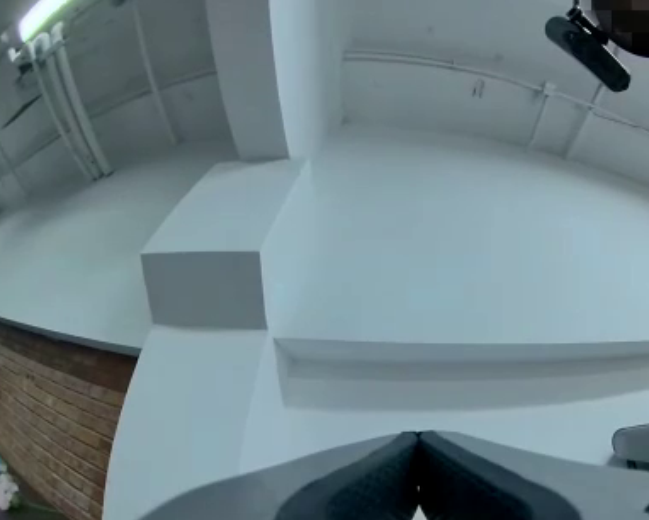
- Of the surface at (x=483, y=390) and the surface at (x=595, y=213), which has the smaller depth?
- the surface at (x=483, y=390)
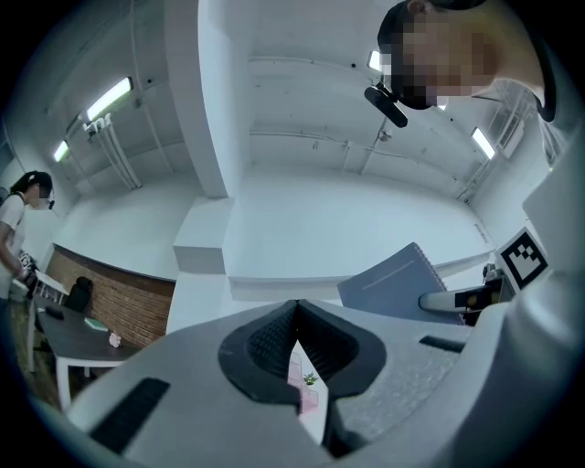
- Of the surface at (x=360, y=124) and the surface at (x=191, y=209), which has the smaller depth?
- the surface at (x=191, y=209)
